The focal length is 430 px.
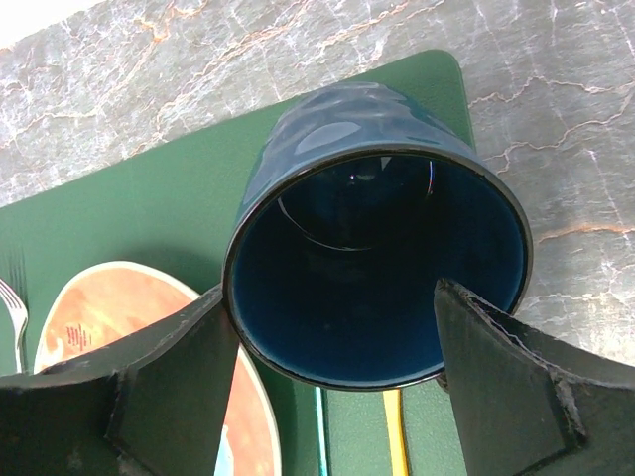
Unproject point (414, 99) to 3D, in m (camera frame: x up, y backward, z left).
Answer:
(0.066, -0.202, -0.046)

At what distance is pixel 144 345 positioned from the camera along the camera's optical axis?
0.089 metres

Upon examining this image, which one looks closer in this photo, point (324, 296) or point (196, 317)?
point (196, 317)

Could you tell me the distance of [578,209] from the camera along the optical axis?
0.173 metres

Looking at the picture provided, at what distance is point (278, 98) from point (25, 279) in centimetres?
28.5

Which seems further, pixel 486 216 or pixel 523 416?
pixel 486 216

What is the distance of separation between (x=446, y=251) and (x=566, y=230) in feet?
0.186

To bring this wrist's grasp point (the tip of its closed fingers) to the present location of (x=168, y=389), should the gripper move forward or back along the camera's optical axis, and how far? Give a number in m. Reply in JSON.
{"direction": "back", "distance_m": 0.063}

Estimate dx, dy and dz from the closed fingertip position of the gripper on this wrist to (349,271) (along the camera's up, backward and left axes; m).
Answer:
(0.003, -0.036, -0.007)

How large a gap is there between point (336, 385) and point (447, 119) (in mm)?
130

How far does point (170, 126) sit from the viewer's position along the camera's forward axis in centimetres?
28.2

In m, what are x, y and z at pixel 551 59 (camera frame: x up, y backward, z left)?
(0.076, -0.174, -0.099)

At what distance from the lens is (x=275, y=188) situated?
107mm

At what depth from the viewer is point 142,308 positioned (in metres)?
0.284

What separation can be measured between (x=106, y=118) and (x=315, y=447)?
10.27 inches

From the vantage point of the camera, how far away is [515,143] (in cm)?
18.3

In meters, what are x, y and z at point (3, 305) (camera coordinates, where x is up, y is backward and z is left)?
(-0.060, -0.395, 0.278)

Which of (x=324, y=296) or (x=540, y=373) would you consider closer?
(x=540, y=373)

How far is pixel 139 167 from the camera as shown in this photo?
29.7 cm

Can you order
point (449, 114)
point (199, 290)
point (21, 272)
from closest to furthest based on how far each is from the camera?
point (449, 114), point (199, 290), point (21, 272)

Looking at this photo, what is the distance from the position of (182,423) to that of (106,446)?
1.17 inches

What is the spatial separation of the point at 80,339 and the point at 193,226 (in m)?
0.126

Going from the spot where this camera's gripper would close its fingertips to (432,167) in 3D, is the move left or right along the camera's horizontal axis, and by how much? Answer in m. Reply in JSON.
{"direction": "right", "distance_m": 0.042}

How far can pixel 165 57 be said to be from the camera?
0.280 m

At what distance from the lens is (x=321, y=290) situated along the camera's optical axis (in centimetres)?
17.3

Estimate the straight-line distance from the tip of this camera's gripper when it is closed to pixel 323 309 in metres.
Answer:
0.019

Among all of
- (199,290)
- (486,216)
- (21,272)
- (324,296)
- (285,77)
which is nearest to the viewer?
(486,216)
